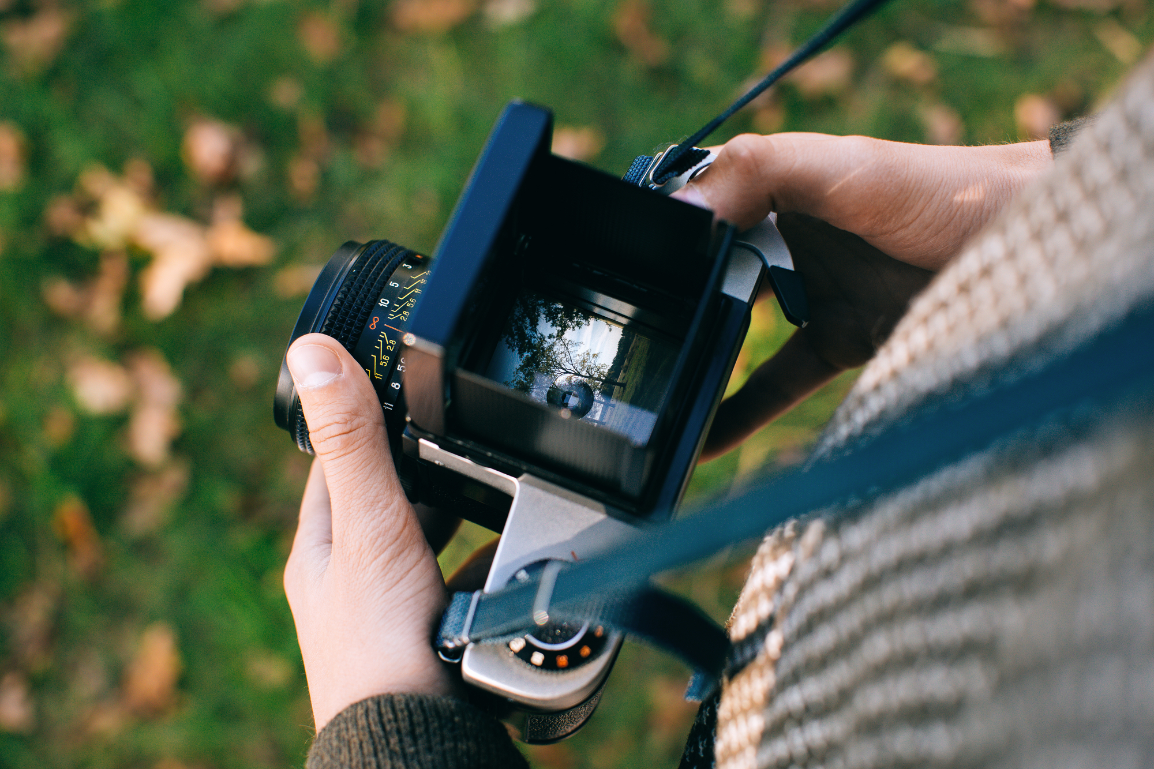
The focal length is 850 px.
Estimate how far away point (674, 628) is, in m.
0.175
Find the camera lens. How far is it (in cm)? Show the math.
Pixel: (359, 321)
Edge pixels: (296, 443), (398, 247)
Size in the image = √((398 - 296)² + (443 - 247)²) = 221 px
Physical size ≈ 6.2 cm
Distance = focal length · physical size / size in the image = 850 · 6.2 / 221 = 23.8 cm
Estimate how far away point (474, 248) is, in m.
0.184
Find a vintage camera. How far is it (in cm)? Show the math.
Pixel: (547, 375)
Edge pixels: (524, 735), (547, 112)
Size in the image = √((547 - 524)² + (735 - 112)²) = 623 px
Physical size ≈ 15.0 cm
Distance = focal length · physical size / size in the image = 850 · 15.0 / 623 = 20.5 cm
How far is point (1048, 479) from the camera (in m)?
0.121
